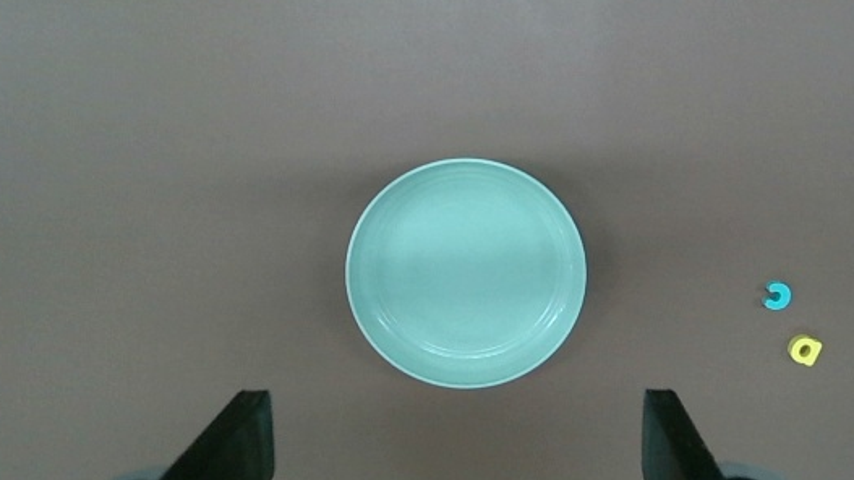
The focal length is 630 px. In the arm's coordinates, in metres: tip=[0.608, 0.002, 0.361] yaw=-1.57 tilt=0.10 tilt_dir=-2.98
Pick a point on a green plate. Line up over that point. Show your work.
Green plate: at (467, 273)
Where the gripper would land: (479, 164)
Gap right in the image ≈ -0.012 m
Gap up in the image ≈ -0.097 m
Image right, in the arm's axes = (cos(yaw), sin(yaw)) = (cos(-1.57), sin(-1.57)) = (0.001, -1.000)
Image up, in the arm's axes = (-sin(yaw), cos(yaw)) = (1.000, 0.001)
Move = gap right × image right + gap up × image up = -0.012 × (0.001, -1.000) + (-0.097) × (1.000, 0.001) = (-0.097, 0.012) m
Target = tip + move = (0.608, 0.002) + (-0.097, 0.012) = (0.511, 0.014) m
Length of the move = √((-0.097)² + 0.012²) = 0.098 m
Lined up before the move (within 0.02 m)? 0.098 ≥ 0.02, so no
